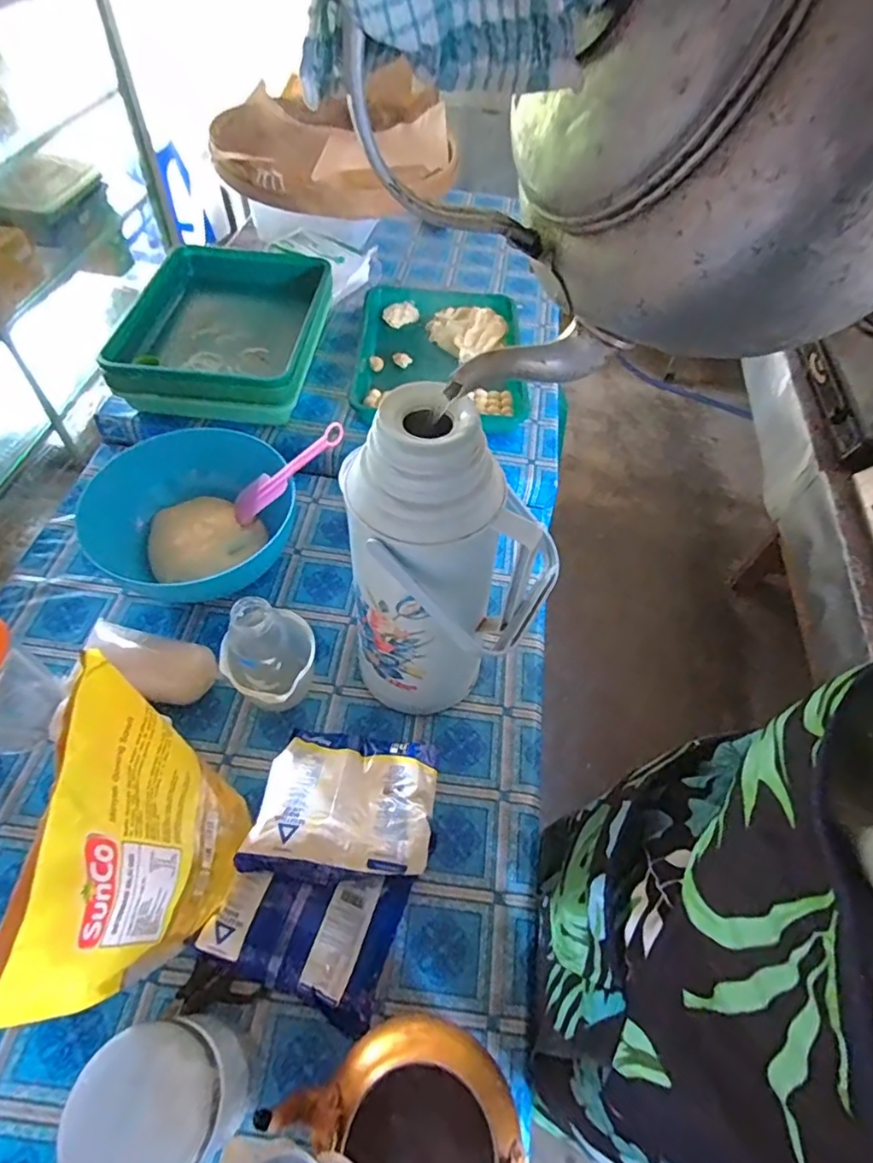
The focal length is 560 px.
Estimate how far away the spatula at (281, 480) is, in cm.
70.5
